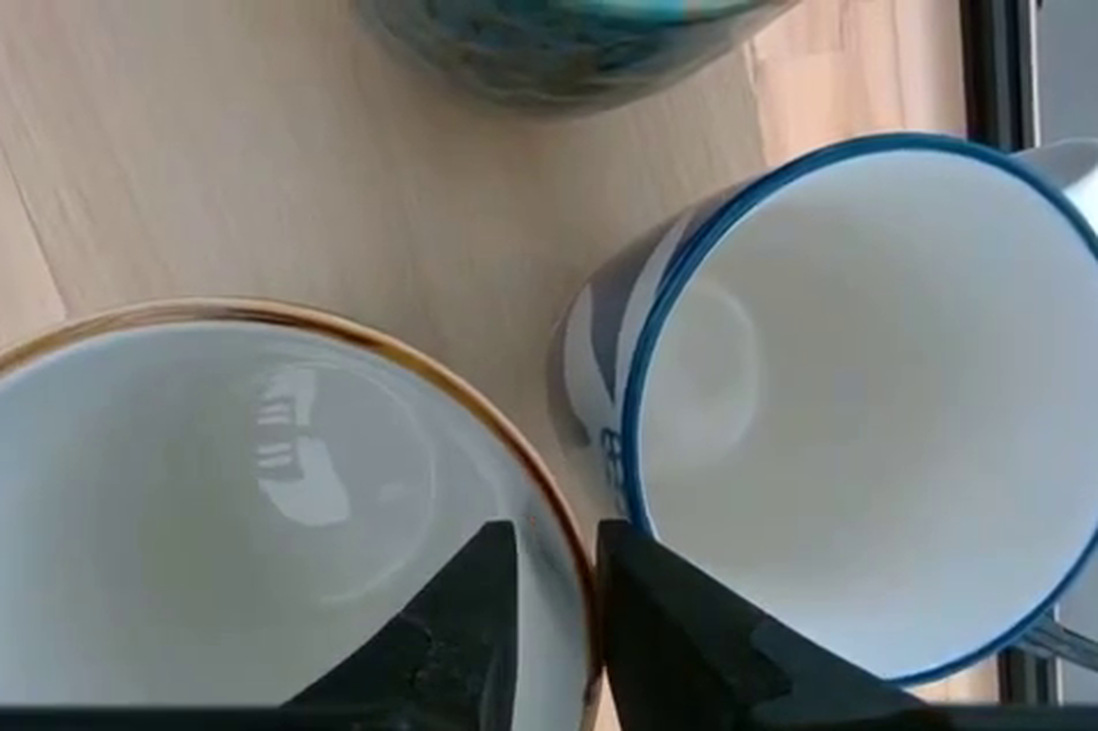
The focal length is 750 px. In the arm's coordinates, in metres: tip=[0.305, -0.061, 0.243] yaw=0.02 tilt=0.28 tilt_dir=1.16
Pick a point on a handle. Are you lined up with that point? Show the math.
Handle: at (1085, 164)
Spot straight below the gripper: (563, 548)
Error right in the picture ≈ 0.093 m
Error up in the picture ≈ 0.060 m
Picture right, in the arm's axes = (cos(yaw), sin(yaw)) = (cos(0.02), sin(0.02)) = (1.000, 0.020)
Picture up, in the arm's axes = (-sin(yaw), cos(yaw)) = (-0.020, 1.000)
Move = error right × picture right + error up × picture up = 0.093 × (1.000, 0.020) + 0.060 × (-0.020, 1.000) = (0.092, 0.062) m
Goal = tip + move = (0.305, -0.061) + (0.092, 0.062) = (0.397, 0.001) m
Distance to move = √(0.092² + 0.062²) = 0.111 m
Lined up (within 0.02 m)? 0.111 ≥ 0.02, so no
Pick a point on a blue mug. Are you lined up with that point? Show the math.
Blue mug: at (951, 453)
Spot straight below the gripper: (563, 548)
Error right in the picture ≈ 0.066 m
Error up in the picture ≈ 0.012 m
Picture right, in the arm's axes = (cos(yaw), sin(yaw)) = (cos(0.02), sin(0.02)) = (1.000, 0.020)
Picture up, in the arm's axes = (-sin(yaw), cos(yaw)) = (-0.020, 1.000)
Move = error right × picture right + error up × picture up = 0.066 × (1.000, 0.020) + 0.012 × (-0.020, 1.000) = (0.066, 0.013) m
Goal = tip + move = (0.305, -0.061) + (0.066, 0.013) = (0.371, -0.048) m
Distance to move = √(0.066² + 0.013²) = 0.067 m
Lined up (within 0.02 m)? 0.067 ≥ 0.02, so no
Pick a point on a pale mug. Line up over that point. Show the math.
Pale mug: at (178, 499)
Spot straight below the gripper: (563, 548)
Error right in the picture ≈ -0.066 m
Error up in the picture ≈ 0.000 m
Picture right, in the arm's axes = (cos(yaw), sin(yaw)) = (cos(0.02), sin(0.02)) = (1.000, 0.020)
Picture up, in the arm's axes = (-sin(yaw), cos(yaw)) = (-0.020, 1.000)
Move = error right × picture right + error up × picture up = -0.066 × (1.000, 0.020) + 0.000 × (-0.020, 1.000) = (-0.066, -0.001) m
Goal = tip + move = (0.305, -0.061) + (-0.066, -0.001) = (0.239, -0.062) m
Distance to move = √((-0.066)² + (-0.001)²) = 0.066 m
Lined up already (within 0.02 m)? 0.066 ≥ 0.02, so no
